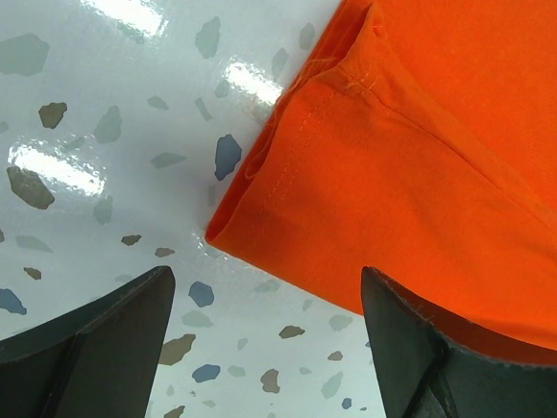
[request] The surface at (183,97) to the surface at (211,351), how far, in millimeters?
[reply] 135 millimeters
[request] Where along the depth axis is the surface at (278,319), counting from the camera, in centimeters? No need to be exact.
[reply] 21 centimeters
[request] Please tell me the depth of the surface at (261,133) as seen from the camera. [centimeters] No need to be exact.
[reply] 18 centimeters
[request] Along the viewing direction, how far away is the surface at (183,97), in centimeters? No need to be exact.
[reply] 17 centimeters
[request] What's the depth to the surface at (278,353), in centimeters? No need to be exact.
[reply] 22 centimeters
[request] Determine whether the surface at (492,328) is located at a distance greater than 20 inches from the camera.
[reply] No
